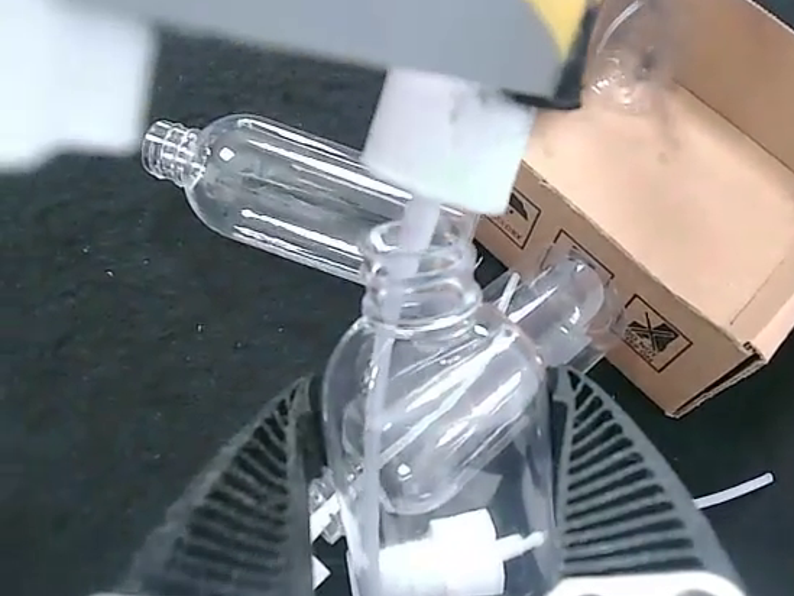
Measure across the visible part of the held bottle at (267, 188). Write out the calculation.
Real size: about 4.1 cm
Endpoints: (248, 245), (290, 126)
Size in the image = sqrt((290 - 248)^2 + (245 - 126)^2) = 126 px
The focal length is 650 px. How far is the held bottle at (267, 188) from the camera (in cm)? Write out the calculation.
Distance = focal length * real size / size in the image = 650 * 4.1 / 126 = 21.2 cm
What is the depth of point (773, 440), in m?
0.23
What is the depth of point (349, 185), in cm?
20.6
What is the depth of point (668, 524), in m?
0.09
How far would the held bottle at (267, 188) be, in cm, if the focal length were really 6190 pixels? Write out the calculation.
Distance = focal length * real size / size in the image = 6190 * 4.1 / 126 = 201.4 cm
